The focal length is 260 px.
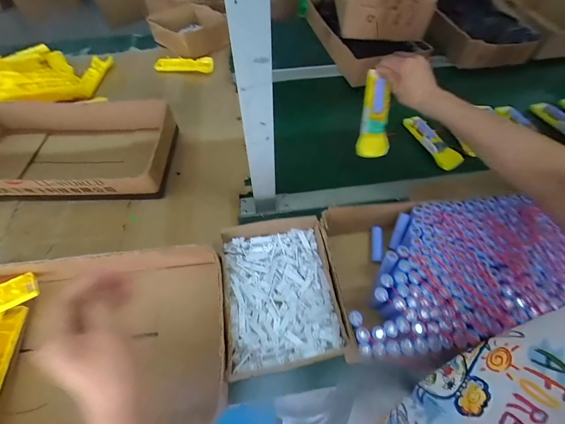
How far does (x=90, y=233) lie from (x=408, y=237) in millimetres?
564

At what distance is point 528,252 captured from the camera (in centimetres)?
40.4

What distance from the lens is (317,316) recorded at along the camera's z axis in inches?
15.47

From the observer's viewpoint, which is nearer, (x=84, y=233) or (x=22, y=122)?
(x=84, y=233)

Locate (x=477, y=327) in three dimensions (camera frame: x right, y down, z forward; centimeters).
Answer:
(25.8, 15.3, 35.4)

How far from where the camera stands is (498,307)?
36.7cm

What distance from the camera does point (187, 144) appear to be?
607 millimetres

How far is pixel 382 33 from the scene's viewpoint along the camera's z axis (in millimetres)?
629

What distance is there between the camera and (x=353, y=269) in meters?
0.469

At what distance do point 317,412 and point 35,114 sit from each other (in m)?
0.827

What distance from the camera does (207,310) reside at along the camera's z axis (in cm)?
46.9

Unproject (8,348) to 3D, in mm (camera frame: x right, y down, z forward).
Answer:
(-391, 195, 373)

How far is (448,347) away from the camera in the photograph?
0.346 metres

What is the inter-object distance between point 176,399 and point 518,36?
1.064 metres

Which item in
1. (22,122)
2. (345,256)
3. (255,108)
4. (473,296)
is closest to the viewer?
(255,108)

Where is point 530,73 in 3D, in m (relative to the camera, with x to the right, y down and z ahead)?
(0.678, -0.381, 0.731)

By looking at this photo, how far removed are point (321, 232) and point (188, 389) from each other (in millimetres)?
310

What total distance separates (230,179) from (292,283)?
26.6cm

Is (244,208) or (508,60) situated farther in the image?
(508,60)

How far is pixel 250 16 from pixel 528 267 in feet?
1.625

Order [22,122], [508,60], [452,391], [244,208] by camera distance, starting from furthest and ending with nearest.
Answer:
[508,60] → [22,122] → [244,208] → [452,391]

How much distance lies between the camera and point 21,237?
18.83 inches

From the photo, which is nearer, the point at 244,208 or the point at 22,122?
the point at 244,208
